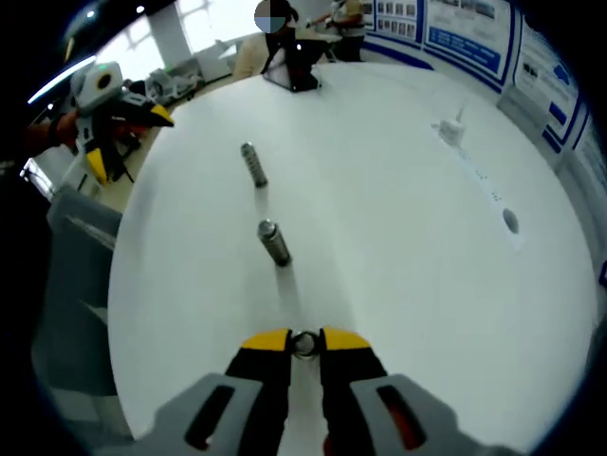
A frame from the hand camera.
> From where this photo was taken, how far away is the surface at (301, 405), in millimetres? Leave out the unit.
117
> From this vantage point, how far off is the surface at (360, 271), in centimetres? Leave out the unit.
16.7
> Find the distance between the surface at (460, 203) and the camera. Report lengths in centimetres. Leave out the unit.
18.9
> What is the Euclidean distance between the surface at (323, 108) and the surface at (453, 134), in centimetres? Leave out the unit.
22.9
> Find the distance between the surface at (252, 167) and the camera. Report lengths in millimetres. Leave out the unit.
195
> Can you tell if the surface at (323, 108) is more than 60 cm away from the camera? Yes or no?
no
